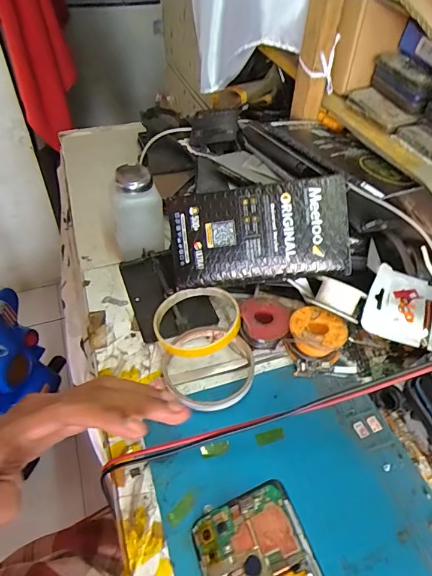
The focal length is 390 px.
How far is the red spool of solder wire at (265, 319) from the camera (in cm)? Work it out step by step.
Edges: (265, 297), (265, 349)
Physical size: about 5.1 cm
Size in the image = 349 - 297 = 52 px
Distance = focal length * physical size / size in the image = 390 * 5.1 / 52 = 38.2 cm
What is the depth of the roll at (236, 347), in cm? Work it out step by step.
Edges: (161, 368), (254, 368)
Physical size: about 8.5 cm
Size in the image = 254 - 161 = 93 px
Distance = focal length * physical size / size in the image = 390 * 8.5 / 93 = 35.6 cm
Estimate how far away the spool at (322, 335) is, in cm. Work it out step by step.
Edges: (289, 332), (348, 332)
Physical size: about 5.7 cm
Size in the image = 348 - 289 = 59 px
Distance = focal length * physical size / size in the image = 390 * 5.7 / 59 = 37.7 cm
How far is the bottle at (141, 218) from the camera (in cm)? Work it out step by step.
Edges: (127, 163), (136, 259)
Physical size: about 10.9 cm
Size in the image = sqrt((136 - 127)^2 + (259 - 163)^2) = 96 px
Distance = focal length * physical size / size in the image = 390 * 10.9 / 96 = 44.3 cm
